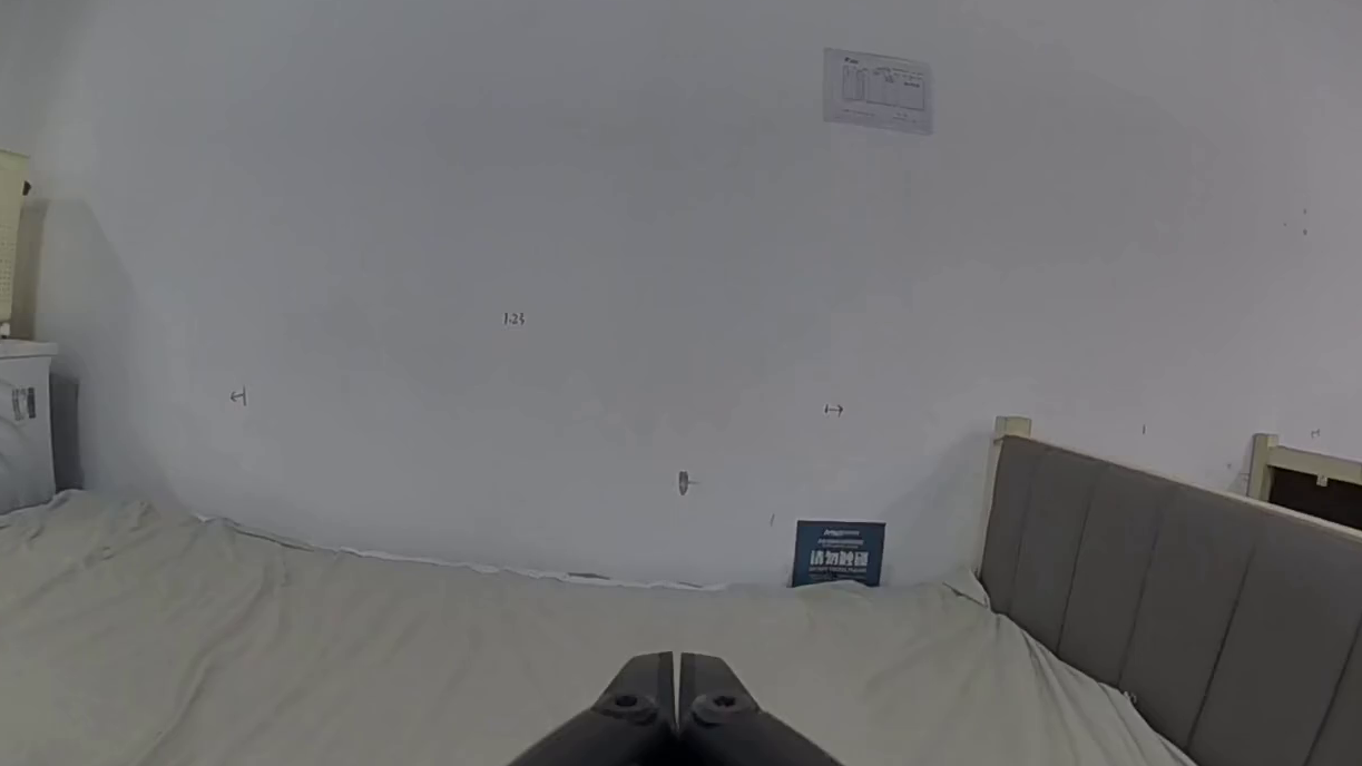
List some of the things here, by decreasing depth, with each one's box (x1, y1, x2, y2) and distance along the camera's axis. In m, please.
- dark blue sign: [791, 521, 885, 587]; 1.173 m
- white paper sheet: [823, 48, 933, 135]; 1.129 m

